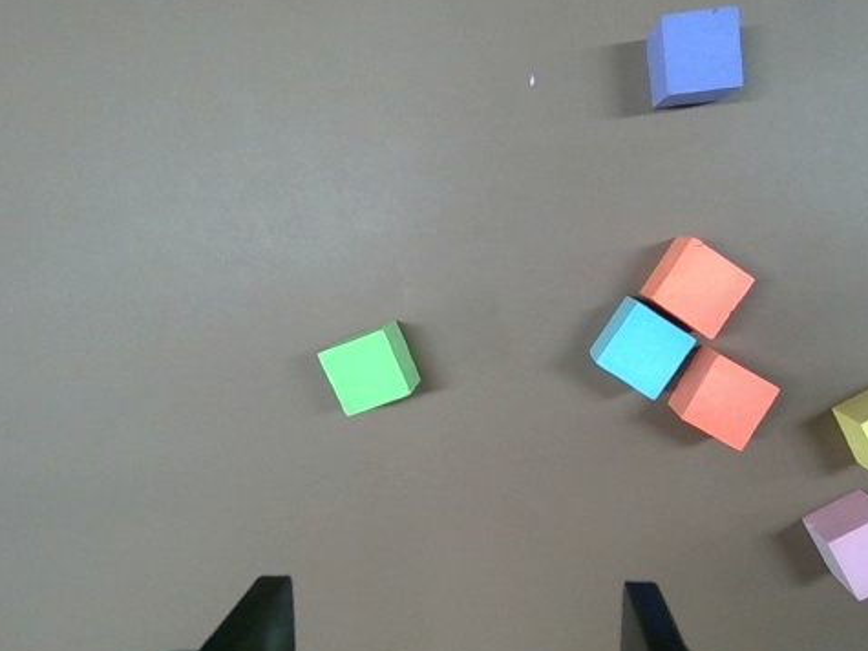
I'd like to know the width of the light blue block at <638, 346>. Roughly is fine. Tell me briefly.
Approximately 0.07 meters.
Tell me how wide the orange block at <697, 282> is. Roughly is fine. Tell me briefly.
About 0.07 meters, judging by the image.
